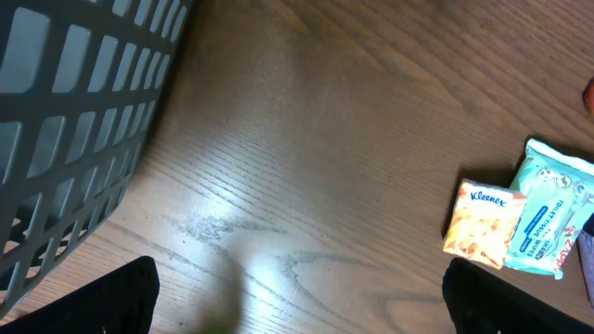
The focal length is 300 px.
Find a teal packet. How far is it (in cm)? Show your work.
Position in the image: (553, 180)
Endpoints: (524, 270), (568, 157)
Span in pixels = √((568 − 524)² + (270 − 157)²) = 121 px
Physical span ≈ 11.7 cm
Distance from the camera = focal length × physical span / span in pixels = 300 × 11.7 / 121 = 29.0 cm
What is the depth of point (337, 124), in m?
0.289
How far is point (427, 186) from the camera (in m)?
0.306
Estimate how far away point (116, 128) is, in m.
0.179
